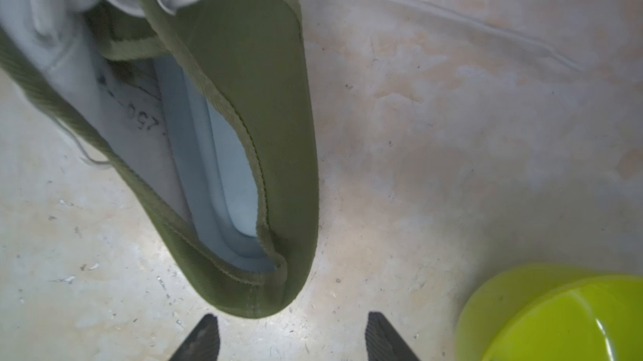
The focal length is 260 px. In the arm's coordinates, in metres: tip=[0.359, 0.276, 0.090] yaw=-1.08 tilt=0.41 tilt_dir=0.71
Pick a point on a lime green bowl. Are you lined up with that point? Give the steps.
Lime green bowl: pixel (559, 325)
Where the gripper would land: (306, 244)
Offset right in the image ~ 0.149 m
Offset up in the image ~ -0.037 m
Image right, in the arm's axes = (cos(yaw), sin(yaw)) = (cos(-1.08), sin(-1.08)) = (0.471, -0.882)
Image up, in the arm's axes = (-sin(yaw), cos(yaw)) = (0.882, 0.471)
Move = offset right * image right + offset up * image up = 0.149 * (0.471, -0.882) + (-0.037) * (0.882, 0.471) = (0.038, -0.149) m
Goal = tip + move = (0.359, 0.276) + (0.038, -0.149) = (0.397, 0.127) m
Length of the move = sqrt(0.038**2 + (-0.149)**2) = 0.154 m
Lined up (within 0.02 m)? 0.154 >= 0.02, so no
